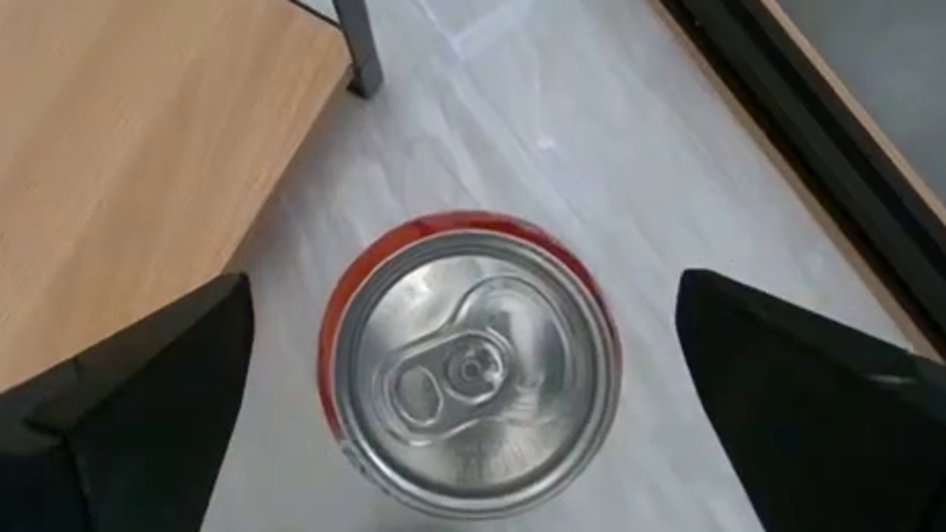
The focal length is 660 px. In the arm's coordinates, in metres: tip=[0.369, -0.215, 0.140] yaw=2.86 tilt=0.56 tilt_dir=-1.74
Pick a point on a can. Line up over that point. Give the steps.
Can: pixel (471, 359)
Spot straight below the gripper: (466, 319)
Gap right in the picture ≈ 0.001 m
Gap up in the picture ≈ -0.007 m
Picture right, in the arm's axes = (cos(yaw), sin(yaw)) = (cos(2.86), sin(2.86)) = (-0.961, 0.278)
Picture up, in the arm's axes = (-sin(yaw), cos(yaw)) = (-0.278, -0.961)
Move = gap right * picture right + gap up * picture up = 0.001 * (-0.961, 0.278) + (-0.007) * (-0.278, -0.961) = (0.001, 0.007) m
Target = tip + move = (0.369, -0.215) + (0.001, 0.007) = (0.370, -0.208) m
Length of the move = sqrt(0.001^2 + 0.007^2) = 0.007 m
Already lined up (within 0.02 m)? 0.007 < 0.02, so yes
